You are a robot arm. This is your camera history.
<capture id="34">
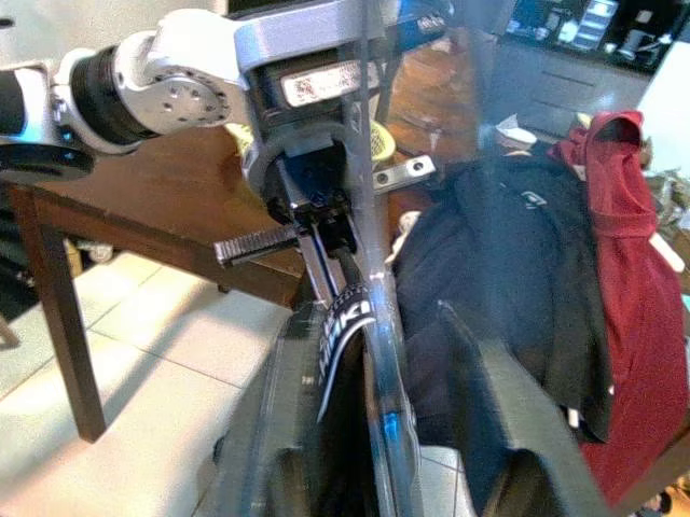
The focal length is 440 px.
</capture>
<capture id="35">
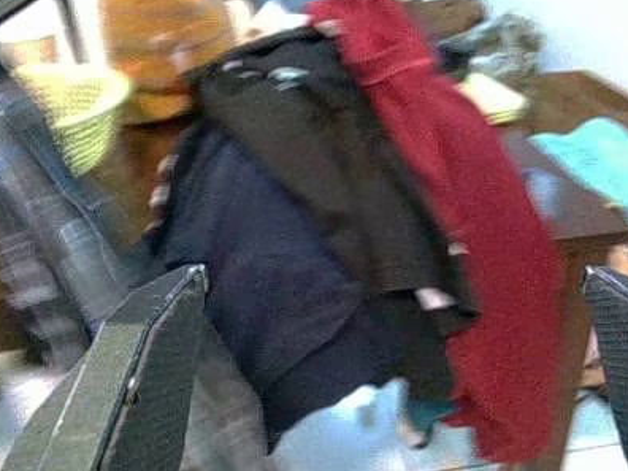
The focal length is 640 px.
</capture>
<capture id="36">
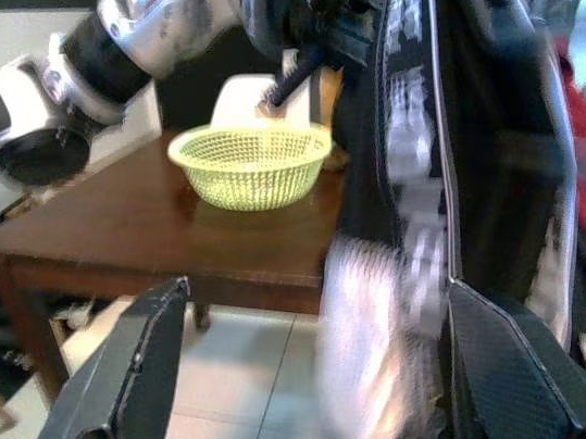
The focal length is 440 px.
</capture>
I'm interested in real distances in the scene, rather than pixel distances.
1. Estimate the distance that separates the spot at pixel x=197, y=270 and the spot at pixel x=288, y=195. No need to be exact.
23 cm.
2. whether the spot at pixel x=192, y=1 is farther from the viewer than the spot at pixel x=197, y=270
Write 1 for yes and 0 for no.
0
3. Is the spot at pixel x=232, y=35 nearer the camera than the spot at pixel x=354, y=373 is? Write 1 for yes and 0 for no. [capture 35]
0
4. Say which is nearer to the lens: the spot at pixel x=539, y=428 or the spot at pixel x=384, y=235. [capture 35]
The spot at pixel x=384, y=235.
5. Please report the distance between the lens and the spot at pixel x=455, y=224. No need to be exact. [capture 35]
52 cm.
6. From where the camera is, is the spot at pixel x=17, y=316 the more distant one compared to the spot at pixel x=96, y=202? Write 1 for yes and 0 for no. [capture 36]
0
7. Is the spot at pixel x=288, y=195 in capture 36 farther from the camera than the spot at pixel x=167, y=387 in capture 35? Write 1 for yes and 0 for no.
1
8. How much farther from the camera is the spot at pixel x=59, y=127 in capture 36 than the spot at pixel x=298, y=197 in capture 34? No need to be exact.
9 cm.
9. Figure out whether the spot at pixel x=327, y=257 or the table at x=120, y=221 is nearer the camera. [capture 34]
The spot at pixel x=327, y=257.
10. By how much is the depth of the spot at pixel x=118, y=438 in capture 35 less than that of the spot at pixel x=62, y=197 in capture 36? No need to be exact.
74 cm.
